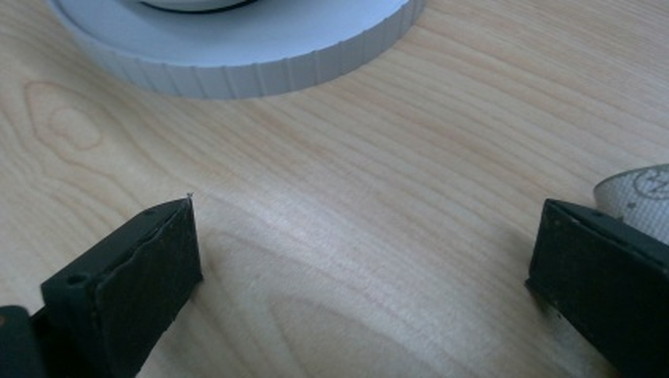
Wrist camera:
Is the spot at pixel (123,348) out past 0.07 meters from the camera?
Nope
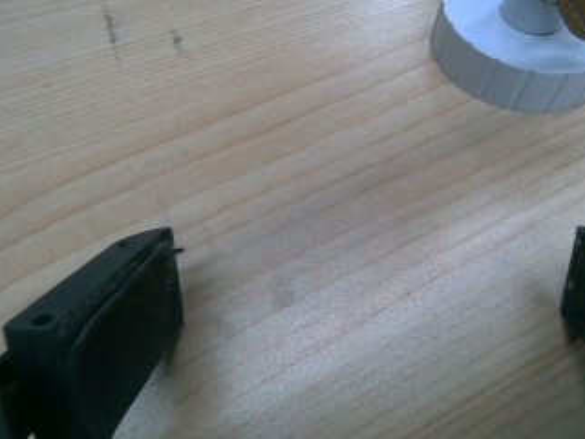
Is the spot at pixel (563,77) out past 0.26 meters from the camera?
Nope
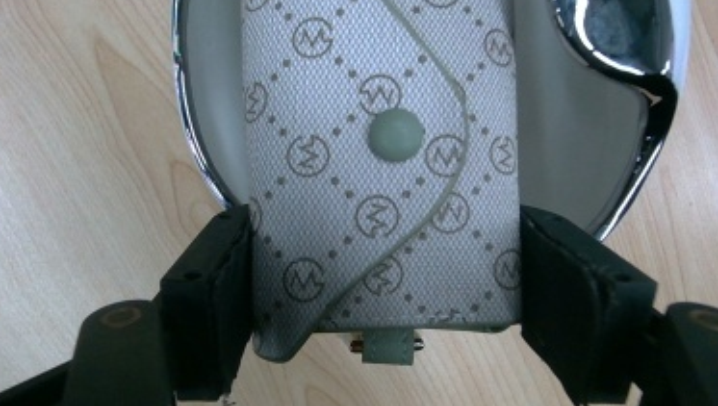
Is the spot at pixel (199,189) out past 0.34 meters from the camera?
Nope
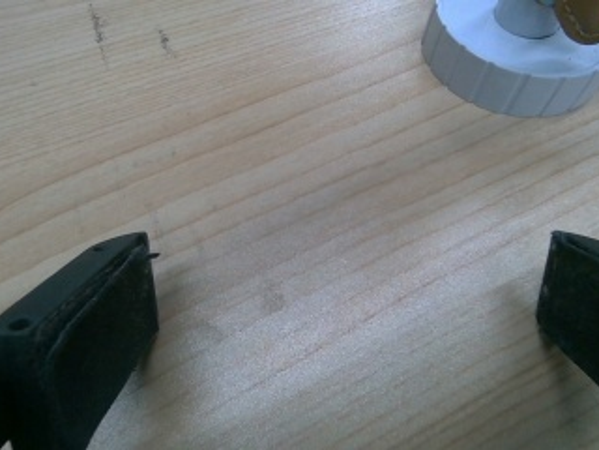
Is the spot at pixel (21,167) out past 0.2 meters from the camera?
Nope
